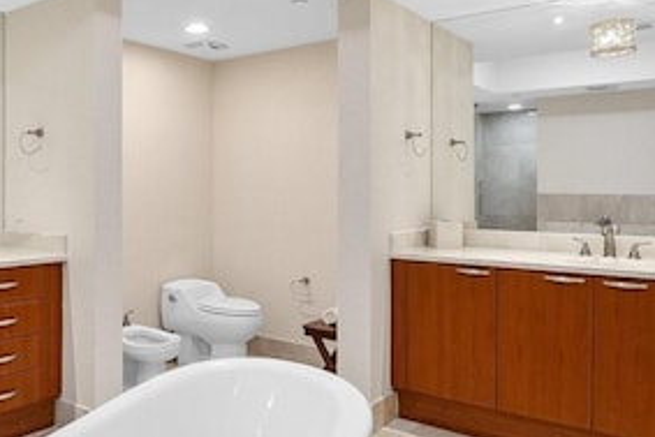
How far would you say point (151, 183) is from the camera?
4.28m

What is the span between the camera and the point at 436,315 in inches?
136

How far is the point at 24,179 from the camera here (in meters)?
3.23

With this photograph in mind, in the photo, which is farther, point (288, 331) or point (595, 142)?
point (288, 331)

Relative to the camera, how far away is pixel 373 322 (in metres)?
3.39

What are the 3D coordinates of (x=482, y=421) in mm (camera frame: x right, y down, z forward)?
(699, 977, 3432)

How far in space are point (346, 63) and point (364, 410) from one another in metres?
2.00

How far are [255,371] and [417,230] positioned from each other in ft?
6.19

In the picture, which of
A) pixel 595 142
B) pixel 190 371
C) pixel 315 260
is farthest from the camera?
pixel 315 260

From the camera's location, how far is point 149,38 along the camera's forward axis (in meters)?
3.99

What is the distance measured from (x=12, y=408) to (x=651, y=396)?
2741mm

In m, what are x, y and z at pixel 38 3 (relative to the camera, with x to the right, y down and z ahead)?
(-1.53, -1.15, 3.16)

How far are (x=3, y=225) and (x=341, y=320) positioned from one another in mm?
1901

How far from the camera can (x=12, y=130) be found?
328 cm

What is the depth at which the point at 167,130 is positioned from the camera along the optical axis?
174 inches

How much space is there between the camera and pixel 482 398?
3.36 metres

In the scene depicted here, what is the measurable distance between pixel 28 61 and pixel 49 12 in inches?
11.6

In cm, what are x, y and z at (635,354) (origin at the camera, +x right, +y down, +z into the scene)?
(121, 55, 307)

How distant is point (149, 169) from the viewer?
168 inches

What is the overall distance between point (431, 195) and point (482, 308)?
86 centimetres

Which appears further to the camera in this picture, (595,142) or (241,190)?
(241,190)

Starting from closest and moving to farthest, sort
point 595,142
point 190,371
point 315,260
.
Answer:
1. point 190,371
2. point 595,142
3. point 315,260
